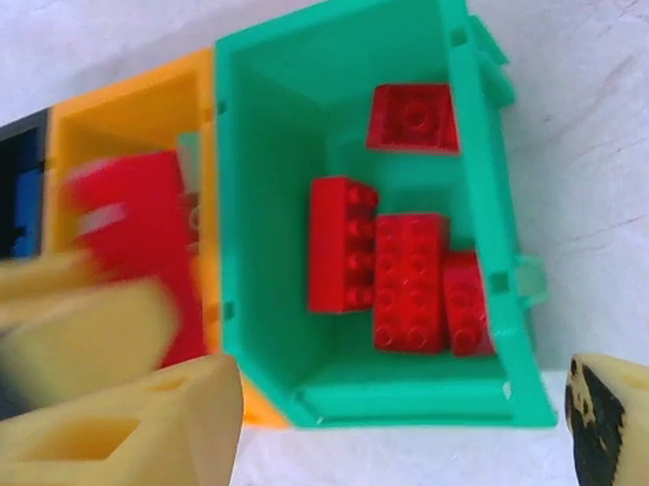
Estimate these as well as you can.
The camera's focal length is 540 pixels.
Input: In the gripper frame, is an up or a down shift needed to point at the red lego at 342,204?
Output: down
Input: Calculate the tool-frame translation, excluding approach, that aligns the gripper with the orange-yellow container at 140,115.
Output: 140 mm to the left, 25 mm down
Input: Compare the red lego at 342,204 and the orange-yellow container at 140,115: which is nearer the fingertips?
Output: the red lego
